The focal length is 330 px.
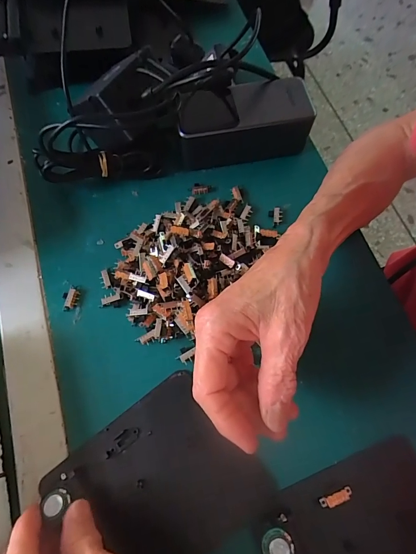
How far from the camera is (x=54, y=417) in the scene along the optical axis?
25.9cm

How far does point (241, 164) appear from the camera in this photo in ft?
1.121

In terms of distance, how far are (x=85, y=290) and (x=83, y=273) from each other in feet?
0.056

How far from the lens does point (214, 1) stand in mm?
410

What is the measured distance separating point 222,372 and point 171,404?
0.093 m

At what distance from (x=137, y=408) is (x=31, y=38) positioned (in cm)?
36.5

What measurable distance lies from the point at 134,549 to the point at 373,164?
341mm

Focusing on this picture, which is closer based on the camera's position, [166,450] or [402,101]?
[166,450]

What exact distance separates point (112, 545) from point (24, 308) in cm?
19.2

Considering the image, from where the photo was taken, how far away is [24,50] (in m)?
0.324

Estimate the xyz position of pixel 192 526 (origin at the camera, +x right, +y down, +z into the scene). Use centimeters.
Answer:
(-1.1, 17.5, 23.2)

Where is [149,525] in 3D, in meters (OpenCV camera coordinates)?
(-0.041, 0.171, 0.228)

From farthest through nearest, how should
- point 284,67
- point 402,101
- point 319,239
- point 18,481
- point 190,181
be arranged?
point 402,101
point 284,67
point 190,181
point 18,481
point 319,239

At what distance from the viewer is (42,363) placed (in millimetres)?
273

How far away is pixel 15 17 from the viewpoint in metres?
0.323

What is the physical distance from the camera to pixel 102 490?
9.13 inches

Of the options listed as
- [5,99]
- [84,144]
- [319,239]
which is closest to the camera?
[319,239]

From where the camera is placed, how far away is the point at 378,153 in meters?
0.289

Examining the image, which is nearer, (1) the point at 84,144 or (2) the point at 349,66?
(1) the point at 84,144

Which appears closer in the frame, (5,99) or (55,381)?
(55,381)

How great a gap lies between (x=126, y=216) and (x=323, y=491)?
280 millimetres

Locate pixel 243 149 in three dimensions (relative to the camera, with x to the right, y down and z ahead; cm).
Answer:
(3.4, -12.4, 32.1)

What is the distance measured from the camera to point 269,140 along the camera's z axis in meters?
0.316
